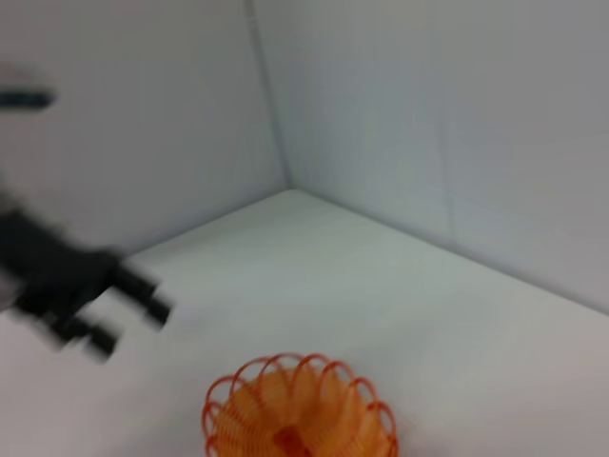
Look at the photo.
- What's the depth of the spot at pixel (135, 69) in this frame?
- 81.7 cm
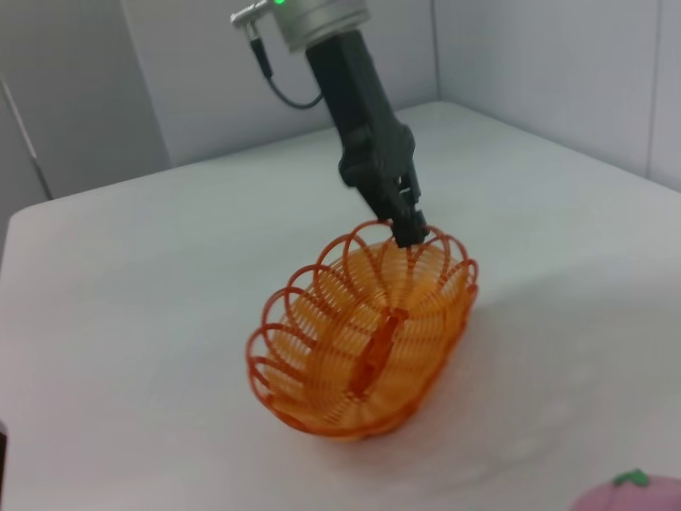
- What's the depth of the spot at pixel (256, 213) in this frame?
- 67.6 cm
